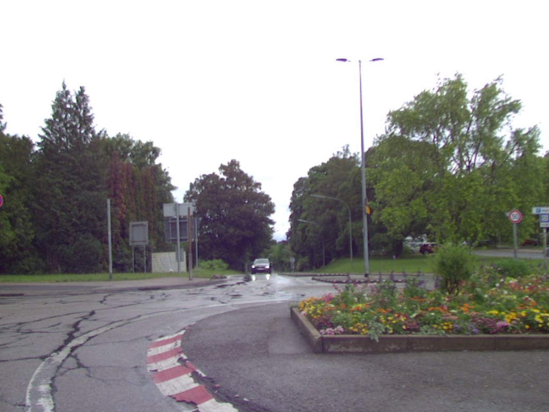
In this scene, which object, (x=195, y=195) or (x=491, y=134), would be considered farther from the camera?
(x=195, y=195)

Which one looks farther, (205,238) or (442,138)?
(205,238)

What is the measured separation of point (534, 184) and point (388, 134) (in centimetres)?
1223

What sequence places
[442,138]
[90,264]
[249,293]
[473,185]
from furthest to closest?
[442,138]
[473,185]
[90,264]
[249,293]

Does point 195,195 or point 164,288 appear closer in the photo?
point 164,288

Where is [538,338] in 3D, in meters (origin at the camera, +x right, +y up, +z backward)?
(3.06, -1.52, -6.43)

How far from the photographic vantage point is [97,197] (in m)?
34.3

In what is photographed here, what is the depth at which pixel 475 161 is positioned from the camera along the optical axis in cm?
4669

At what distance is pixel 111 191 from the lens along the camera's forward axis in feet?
120

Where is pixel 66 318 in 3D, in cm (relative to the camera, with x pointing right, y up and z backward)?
(-434, -228, -1035)

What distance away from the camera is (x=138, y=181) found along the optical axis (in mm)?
43903

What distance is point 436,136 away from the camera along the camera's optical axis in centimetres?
4926

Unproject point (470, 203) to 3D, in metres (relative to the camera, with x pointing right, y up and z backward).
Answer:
(15.77, 0.07, -44.92)

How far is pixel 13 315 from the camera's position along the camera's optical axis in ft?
34.7

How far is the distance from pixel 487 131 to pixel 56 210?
3560 centimetres

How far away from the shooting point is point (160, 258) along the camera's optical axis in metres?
42.1

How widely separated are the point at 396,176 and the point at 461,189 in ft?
16.1

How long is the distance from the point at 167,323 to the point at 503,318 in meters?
5.81

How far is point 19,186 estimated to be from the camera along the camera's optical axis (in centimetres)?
3373

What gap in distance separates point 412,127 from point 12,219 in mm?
33027

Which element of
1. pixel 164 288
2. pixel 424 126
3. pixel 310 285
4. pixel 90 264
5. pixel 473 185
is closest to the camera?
pixel 164 288

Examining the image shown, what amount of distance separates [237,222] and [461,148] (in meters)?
39.0

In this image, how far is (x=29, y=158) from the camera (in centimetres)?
3547
